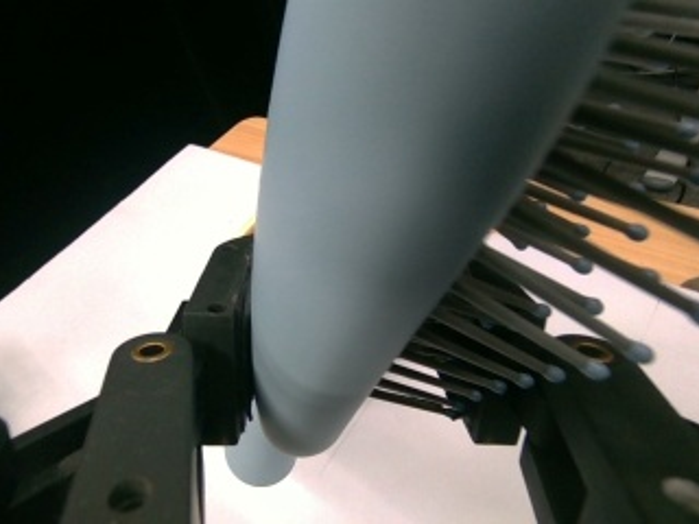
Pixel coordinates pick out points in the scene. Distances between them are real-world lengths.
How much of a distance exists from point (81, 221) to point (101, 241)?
739 mm

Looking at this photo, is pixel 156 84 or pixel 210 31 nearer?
pixel 156 84

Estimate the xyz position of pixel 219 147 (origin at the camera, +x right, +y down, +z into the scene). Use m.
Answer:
(-0.170, -0.149, 0.605)

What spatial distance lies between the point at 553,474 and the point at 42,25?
3.911 ft

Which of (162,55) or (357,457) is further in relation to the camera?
(162,55)

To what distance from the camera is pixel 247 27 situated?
1.387m

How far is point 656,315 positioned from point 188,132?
130.7 cm

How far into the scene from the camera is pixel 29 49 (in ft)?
2.970

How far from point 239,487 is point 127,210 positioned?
1.178 feet

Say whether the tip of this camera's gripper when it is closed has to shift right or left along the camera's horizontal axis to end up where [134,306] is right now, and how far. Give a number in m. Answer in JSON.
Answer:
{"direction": "left", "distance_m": 0.194}

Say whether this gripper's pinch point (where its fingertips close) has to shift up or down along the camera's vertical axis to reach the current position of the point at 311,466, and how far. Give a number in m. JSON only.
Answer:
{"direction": "down", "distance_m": 0.119}

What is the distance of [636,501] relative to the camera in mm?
51

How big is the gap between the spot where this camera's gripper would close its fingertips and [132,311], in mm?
361

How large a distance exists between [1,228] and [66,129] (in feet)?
0.855

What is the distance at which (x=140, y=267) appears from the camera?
1.480 ft

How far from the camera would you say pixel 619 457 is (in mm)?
57

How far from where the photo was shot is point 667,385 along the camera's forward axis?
0.925 ft

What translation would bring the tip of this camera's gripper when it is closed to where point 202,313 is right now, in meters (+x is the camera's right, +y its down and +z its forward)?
(-0.022, 0.002, -0.037)

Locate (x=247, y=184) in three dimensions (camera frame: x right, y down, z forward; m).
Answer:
(-0.110, -0.084, 0.506)

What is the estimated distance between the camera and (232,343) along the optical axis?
76 millimetres

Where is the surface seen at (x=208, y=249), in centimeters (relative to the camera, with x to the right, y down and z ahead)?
(-13.6, -1.1, 44.6)

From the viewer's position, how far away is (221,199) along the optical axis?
0.497m

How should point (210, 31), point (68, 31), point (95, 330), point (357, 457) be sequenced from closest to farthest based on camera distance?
point (357, 457) → point (95, 330) → point (68, 31) → point (210, 31)

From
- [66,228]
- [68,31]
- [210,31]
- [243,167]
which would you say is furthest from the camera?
[210,31]

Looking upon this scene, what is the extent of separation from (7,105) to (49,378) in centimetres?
79.7

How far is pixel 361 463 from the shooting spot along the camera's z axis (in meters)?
0.285

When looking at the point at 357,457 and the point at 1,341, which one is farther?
the point at 1,341
